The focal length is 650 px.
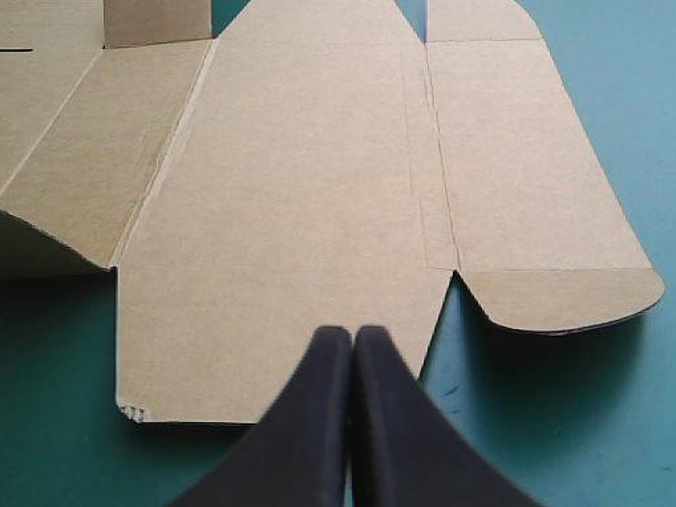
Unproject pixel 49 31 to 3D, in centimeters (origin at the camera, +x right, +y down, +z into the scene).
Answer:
(-25.8, -19.9, 57.9)

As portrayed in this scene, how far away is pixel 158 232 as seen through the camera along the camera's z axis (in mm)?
383

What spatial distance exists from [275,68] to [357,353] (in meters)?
0.455

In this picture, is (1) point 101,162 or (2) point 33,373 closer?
(2) point 33,373

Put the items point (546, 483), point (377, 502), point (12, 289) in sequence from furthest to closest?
1. point (12, 289)
2. point (546, 483)
3. point (377, 502)

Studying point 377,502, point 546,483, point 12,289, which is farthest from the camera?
point 12,289

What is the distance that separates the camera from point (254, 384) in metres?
0.305

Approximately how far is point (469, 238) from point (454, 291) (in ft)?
0.141

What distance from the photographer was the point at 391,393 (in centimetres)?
9.5

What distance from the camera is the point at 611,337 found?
31.9 cm

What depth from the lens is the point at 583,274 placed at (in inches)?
13.49

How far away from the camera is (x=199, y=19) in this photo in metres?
0.552

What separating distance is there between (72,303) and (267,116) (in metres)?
0.199

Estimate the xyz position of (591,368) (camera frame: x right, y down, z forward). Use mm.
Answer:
(116, 52, 307)

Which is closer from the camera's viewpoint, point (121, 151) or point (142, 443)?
point (142, 443)

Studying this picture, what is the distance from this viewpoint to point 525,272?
0.346 m

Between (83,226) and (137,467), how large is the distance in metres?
0.160

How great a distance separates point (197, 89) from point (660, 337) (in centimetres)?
36.1

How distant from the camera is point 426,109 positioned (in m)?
0.474

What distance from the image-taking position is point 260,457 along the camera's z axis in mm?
79

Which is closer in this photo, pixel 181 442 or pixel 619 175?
pixel 181 442

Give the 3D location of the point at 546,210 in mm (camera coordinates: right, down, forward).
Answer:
(124, -26, 388)

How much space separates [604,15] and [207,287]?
44.4 centimetres
